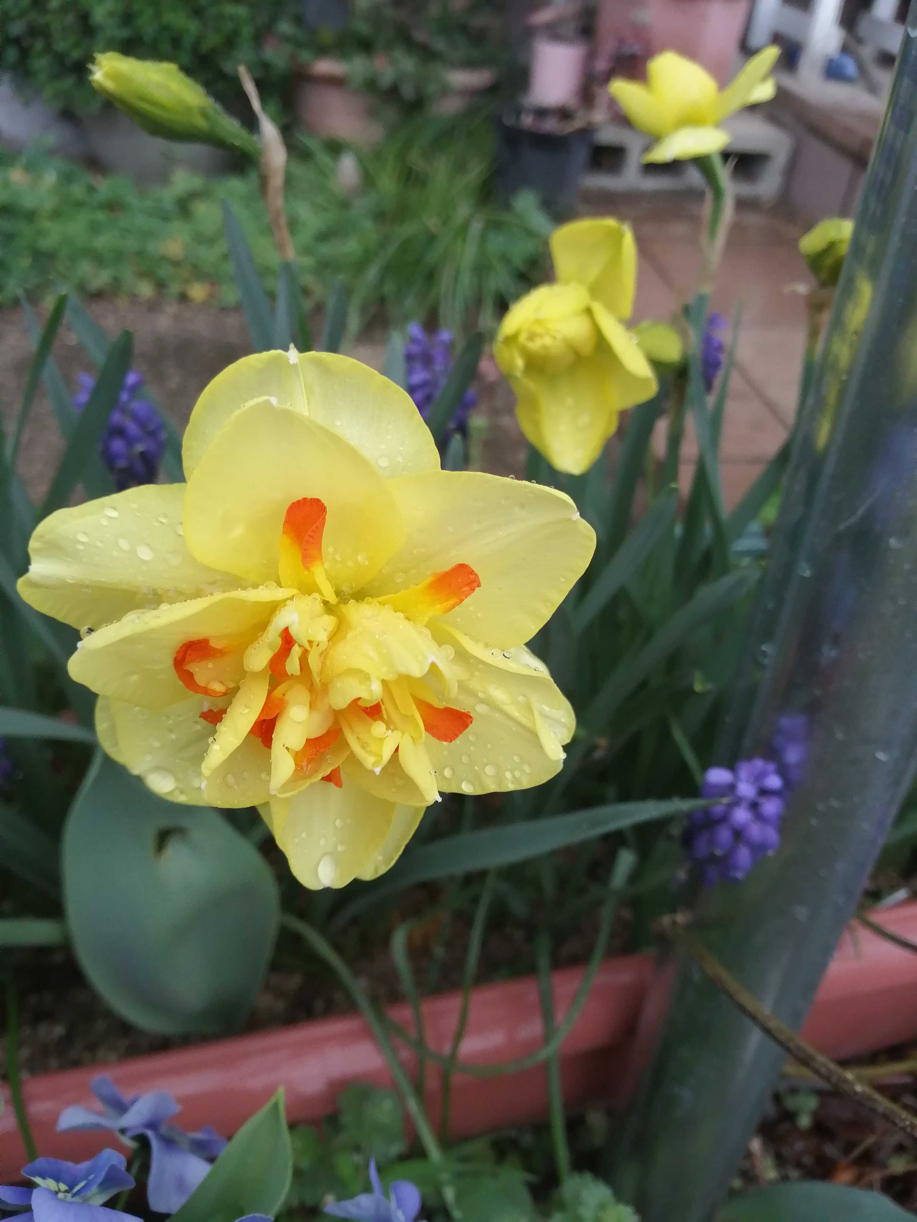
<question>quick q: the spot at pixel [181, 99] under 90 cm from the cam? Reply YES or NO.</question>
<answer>YES</answer>
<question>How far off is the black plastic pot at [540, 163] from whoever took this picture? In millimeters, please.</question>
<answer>1864 mm</answer>
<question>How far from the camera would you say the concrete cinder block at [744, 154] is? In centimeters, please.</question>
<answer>206.3 cm</answer>
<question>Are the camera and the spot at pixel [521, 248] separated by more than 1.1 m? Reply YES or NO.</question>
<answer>YES</answer>
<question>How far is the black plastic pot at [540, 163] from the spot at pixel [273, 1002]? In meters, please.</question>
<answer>1.530 m</answer>
